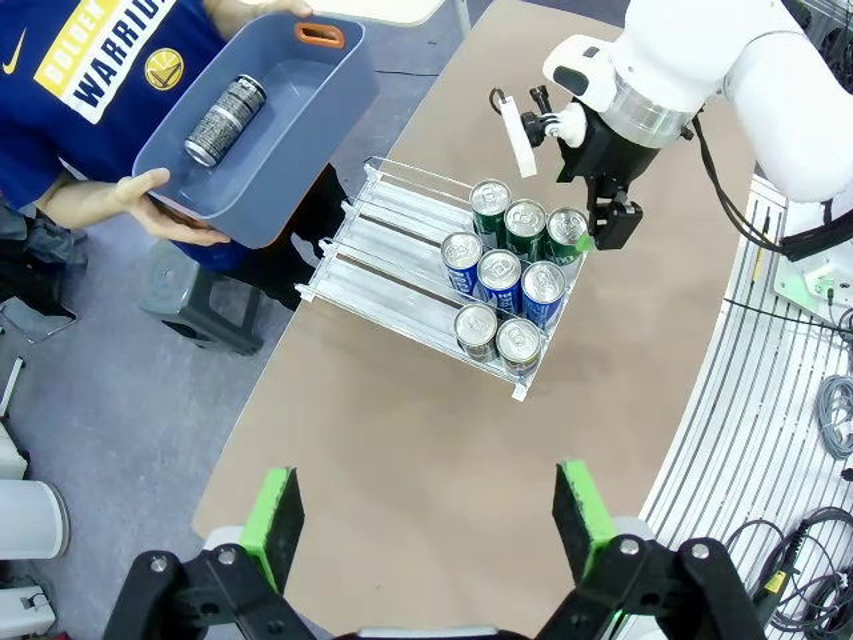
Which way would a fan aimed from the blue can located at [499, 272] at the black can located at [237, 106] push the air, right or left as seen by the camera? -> left
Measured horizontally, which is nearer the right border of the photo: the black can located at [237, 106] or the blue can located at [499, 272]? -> the blue can
